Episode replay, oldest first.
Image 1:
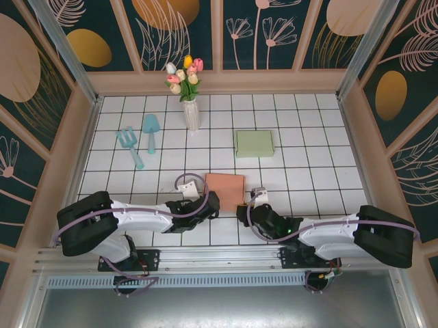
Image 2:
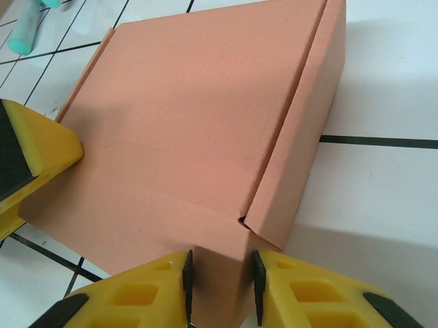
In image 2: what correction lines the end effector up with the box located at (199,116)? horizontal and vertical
Slide 11 millimeters left and 41 millimeters up.
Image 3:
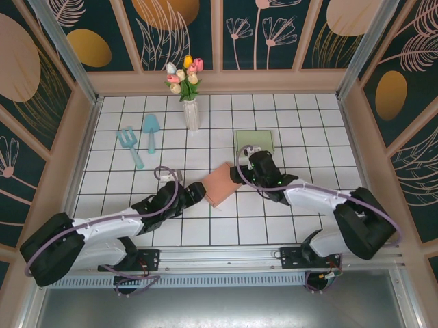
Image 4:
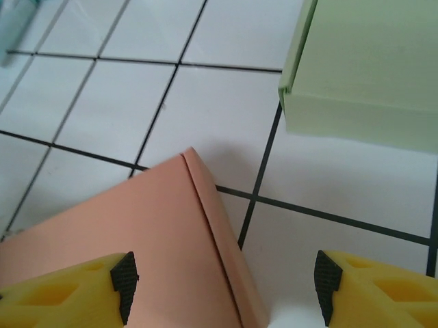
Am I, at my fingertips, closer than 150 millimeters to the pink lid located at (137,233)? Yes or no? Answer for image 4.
yes
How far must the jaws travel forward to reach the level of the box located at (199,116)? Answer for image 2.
The box located at (199,116) is 43 millimeters ahead.
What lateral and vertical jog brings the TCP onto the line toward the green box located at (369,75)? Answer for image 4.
Translate 77 millimeters right and 53 millimeters up.
